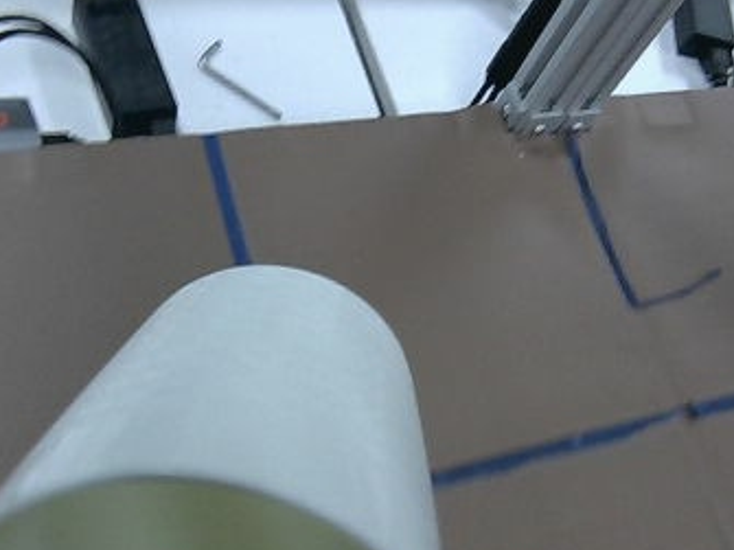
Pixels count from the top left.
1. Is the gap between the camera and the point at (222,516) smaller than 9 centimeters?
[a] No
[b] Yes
a
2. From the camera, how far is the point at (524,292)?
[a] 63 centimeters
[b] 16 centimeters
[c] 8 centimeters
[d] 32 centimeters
a
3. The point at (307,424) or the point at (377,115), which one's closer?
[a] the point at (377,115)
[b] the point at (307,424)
b
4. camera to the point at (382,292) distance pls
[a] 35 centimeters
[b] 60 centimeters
b
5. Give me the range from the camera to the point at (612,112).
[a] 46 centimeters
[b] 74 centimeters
b
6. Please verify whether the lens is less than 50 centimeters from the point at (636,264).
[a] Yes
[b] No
b
